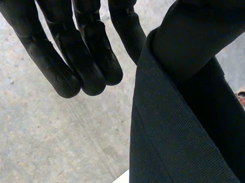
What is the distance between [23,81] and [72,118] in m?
0.211

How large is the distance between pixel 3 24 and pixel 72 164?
1.775ft

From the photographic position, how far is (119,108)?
0.781 meters

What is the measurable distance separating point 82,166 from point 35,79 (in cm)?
35.0

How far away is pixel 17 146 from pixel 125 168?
0.394 meters

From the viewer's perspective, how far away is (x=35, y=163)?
2.059 ft

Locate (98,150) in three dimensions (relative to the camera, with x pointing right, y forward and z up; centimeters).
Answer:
(-8.8, 71.9, -22.2)

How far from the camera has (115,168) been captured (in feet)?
2.404

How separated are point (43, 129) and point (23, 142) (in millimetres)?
75

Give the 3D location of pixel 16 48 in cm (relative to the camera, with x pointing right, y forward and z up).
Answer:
(-36.5, 66.3, 14.7)

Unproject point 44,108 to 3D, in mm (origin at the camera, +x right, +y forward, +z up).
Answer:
(-272, 668, -60)

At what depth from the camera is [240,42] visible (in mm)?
1154

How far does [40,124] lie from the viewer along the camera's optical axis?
0.655m

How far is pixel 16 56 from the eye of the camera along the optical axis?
25.95 inches

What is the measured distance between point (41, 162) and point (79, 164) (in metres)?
0.127

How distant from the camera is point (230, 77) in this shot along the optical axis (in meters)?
1.082

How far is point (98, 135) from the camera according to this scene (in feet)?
2.388

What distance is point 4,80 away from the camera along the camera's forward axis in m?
0.632
